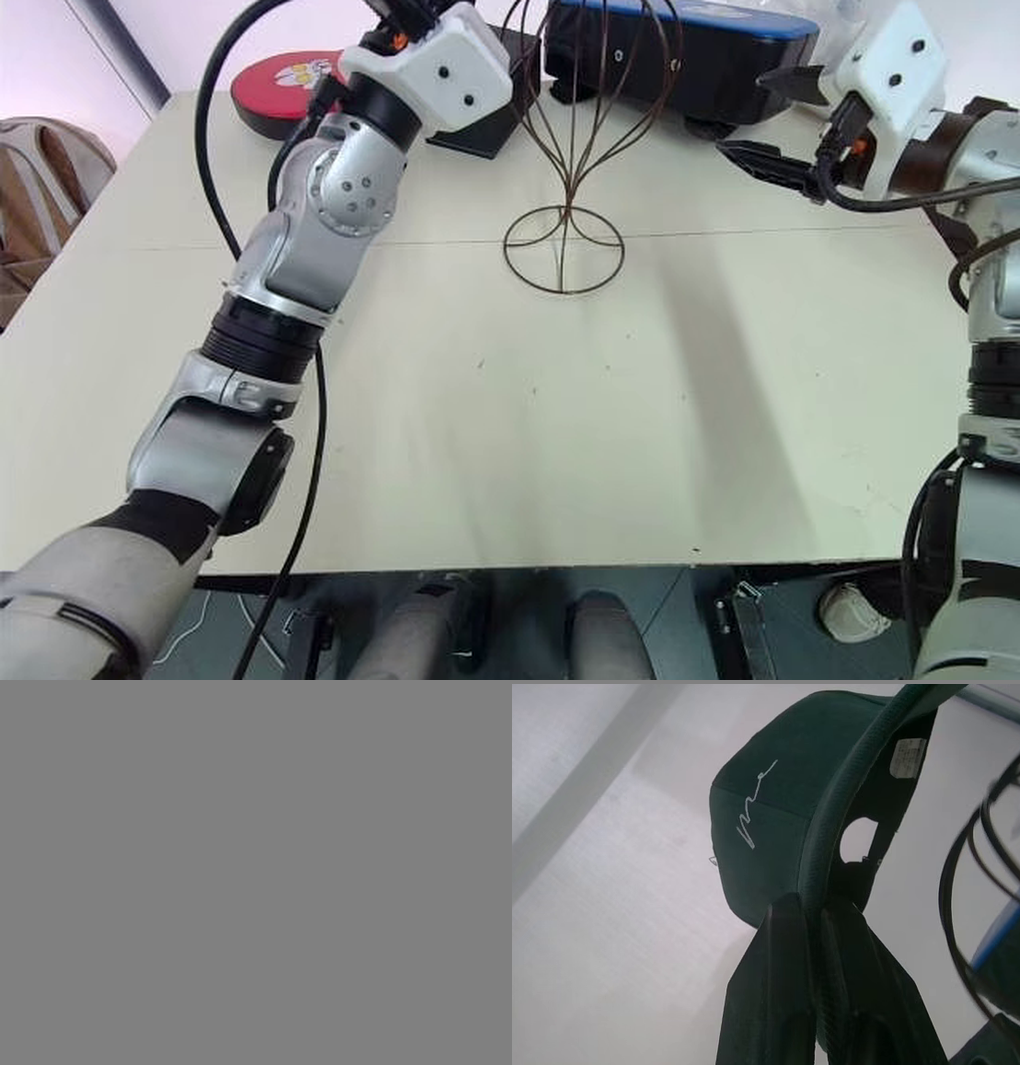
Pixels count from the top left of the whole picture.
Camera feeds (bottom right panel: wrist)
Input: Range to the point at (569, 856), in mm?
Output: 743 mm
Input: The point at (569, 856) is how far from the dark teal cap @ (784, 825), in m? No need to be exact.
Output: 0.73 m
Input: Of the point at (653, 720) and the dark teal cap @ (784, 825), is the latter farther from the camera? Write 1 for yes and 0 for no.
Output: 0
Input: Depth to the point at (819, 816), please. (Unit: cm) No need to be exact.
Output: 9 cm
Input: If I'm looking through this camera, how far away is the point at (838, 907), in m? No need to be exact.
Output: 0.09 m
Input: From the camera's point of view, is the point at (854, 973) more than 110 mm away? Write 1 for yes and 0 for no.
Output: 0
